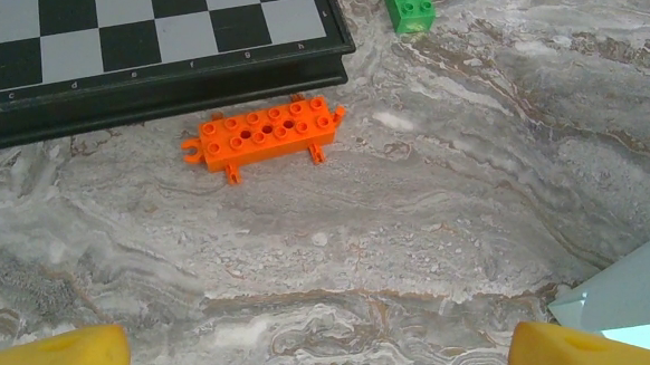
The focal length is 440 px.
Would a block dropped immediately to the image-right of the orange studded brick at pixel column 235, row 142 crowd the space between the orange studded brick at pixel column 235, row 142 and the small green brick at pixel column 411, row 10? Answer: yes
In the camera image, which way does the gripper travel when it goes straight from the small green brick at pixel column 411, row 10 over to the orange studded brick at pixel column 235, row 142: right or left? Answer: left
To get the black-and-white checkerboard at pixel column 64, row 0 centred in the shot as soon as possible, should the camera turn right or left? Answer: left
